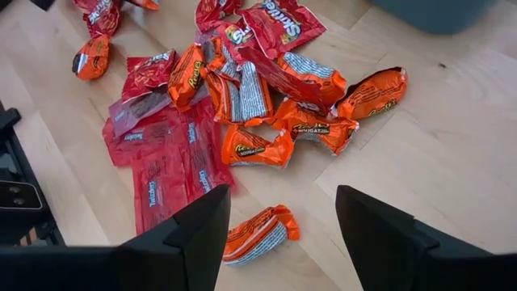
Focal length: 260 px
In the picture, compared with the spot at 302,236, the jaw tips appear higher.
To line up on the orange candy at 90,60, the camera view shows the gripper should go up.
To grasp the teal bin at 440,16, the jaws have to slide right.
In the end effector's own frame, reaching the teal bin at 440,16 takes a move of 139 mm right, 81 mm up and 142 mm forward.
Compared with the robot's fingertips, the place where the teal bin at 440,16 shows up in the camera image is higher.
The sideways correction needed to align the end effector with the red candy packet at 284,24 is 15 mm right.
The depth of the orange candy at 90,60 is 337 mm.
